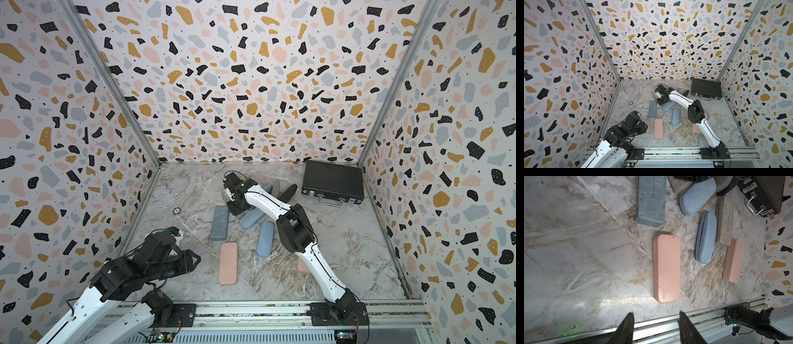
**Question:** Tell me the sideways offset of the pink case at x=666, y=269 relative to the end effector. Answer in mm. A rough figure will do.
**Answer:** Just about 24 millimeters to the right.

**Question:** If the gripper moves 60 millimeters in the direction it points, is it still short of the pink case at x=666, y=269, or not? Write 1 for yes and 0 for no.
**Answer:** 1

